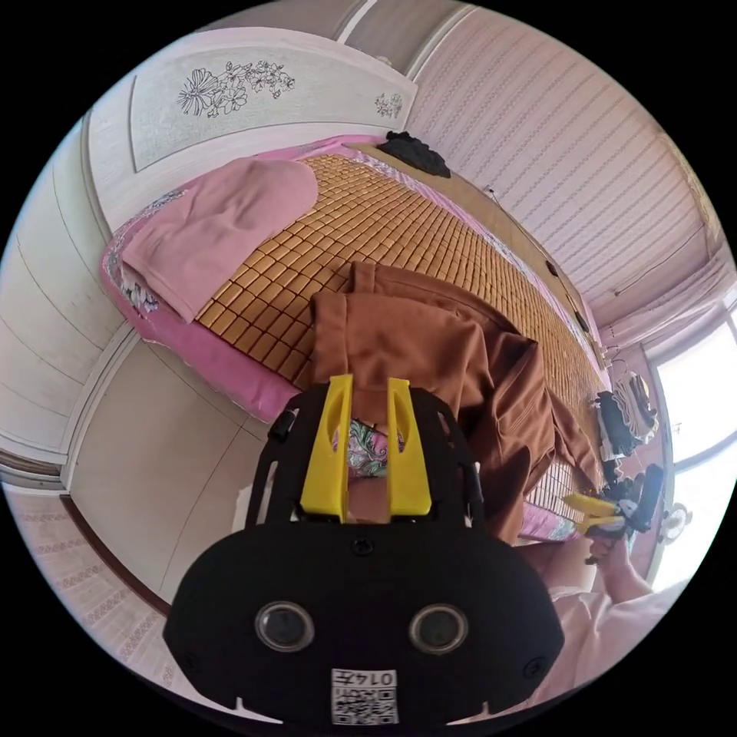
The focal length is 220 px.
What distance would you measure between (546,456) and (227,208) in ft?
2.63

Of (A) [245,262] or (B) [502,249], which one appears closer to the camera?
(A) [245,262]

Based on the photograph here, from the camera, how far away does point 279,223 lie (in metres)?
0.29

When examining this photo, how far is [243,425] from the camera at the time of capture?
683 mm

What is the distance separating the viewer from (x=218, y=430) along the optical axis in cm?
64.4

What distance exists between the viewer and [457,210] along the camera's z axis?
74.8cm

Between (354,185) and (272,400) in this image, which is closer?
(272,400)

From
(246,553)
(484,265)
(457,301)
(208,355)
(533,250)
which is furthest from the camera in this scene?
(533,250)

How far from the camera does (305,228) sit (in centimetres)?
37.8

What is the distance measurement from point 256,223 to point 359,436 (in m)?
0.36

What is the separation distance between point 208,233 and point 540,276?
1424 mm

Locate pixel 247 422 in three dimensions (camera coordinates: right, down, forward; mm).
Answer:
(-439, 167, 692)

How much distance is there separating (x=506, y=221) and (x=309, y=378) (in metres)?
1.67

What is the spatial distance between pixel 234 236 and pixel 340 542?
37.3 cm

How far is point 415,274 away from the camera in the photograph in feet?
1.29

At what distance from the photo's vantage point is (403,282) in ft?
1.24

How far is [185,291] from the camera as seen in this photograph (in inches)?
8.34

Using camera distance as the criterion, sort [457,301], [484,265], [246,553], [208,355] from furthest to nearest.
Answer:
[484,265] → [457,301] → [208,355] → [246,553]

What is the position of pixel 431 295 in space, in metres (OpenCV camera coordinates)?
(0.120, -0.157, 0.394)

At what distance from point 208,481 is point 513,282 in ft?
4.45

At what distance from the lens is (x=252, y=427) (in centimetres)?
69.5

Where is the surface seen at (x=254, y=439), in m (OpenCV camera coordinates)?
(-0.411, 0.226, 0.685)

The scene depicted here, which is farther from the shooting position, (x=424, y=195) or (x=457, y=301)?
(x=424, y=195)
